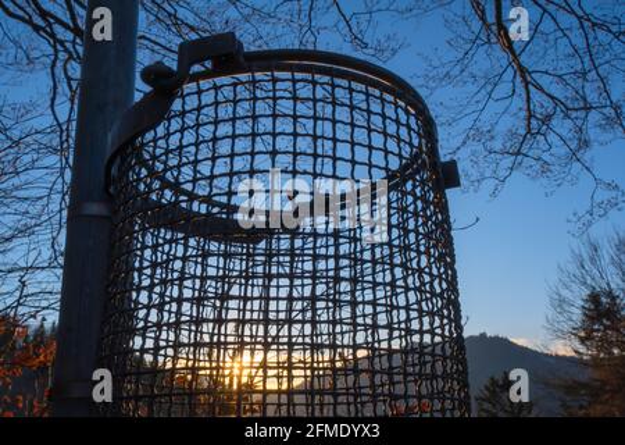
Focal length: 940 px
quick q: the metal clamp near x=192, y=57 under 140 centimeters from the cam? Yes.
distance camera the surface at x=72, y=278
In cm, please. About 91.2 centimeters.
does the surface at x=110, y=245 exceed 60 centimeters in distance from the camera Yes.
